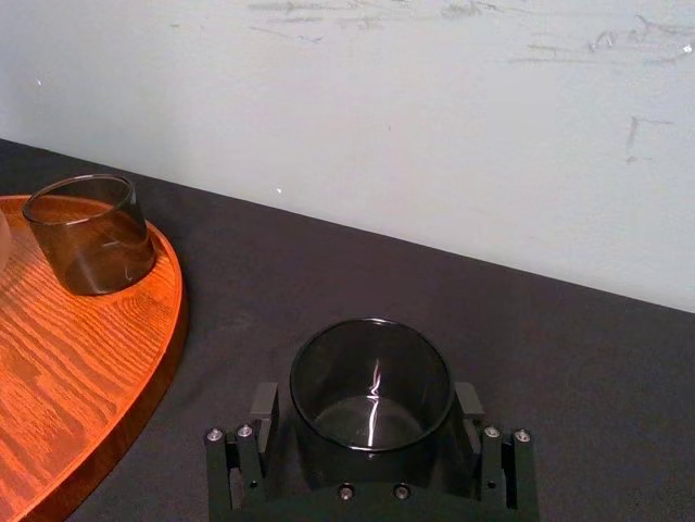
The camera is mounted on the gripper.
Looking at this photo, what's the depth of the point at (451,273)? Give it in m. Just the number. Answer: 0.319
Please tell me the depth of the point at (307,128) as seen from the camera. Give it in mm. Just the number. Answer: 346
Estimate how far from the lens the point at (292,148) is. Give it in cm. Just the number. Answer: 36.2
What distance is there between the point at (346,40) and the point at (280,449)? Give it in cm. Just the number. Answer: 26.1
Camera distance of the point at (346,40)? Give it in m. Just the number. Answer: 0.294
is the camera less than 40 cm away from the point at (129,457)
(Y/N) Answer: Y
